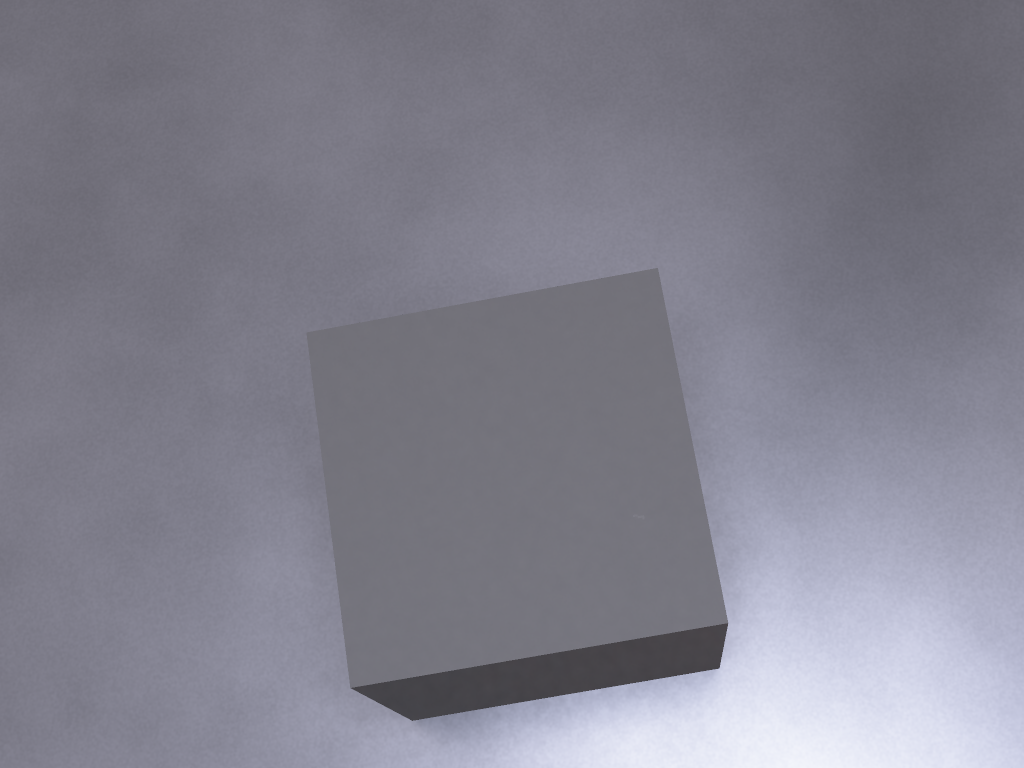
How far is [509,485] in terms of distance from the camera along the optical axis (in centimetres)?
25.9

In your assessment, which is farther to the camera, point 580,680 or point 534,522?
point 580,680

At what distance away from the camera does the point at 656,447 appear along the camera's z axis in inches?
10.18

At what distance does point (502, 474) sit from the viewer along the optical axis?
0.26m

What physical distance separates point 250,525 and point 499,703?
6.4 centimetres

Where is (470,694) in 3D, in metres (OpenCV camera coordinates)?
(-0.007, 0.056, 0.285)

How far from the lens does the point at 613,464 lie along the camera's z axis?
258mm

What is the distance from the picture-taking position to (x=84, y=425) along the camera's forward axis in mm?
335

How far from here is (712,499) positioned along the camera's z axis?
12.48 inches

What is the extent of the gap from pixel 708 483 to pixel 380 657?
9.2cm

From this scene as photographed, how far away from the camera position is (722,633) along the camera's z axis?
26.0cm

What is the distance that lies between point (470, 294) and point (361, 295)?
2.3 cm

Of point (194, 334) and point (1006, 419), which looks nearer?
point (1006, 419)

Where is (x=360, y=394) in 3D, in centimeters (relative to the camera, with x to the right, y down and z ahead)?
(-2.6, 0.2, 26.6)

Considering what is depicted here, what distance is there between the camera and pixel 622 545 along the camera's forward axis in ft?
0.83

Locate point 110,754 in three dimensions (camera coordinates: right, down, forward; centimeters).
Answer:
(-8.0, 7.4, 31.4)

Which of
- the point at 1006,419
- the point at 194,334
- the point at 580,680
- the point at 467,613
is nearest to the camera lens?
the point at 467,613

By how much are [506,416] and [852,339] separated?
0.09m

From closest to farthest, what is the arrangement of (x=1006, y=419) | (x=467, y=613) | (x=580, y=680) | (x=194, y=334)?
1. (x=467, y=613)
2. (x=580, y=680)
3. (x=1006, y=419)
4. (x=194, y=334)

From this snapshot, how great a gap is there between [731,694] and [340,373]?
10.2 centimetres

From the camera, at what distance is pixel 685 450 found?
0.26 metres

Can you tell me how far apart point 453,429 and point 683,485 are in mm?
39

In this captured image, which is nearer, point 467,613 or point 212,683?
point 467,613
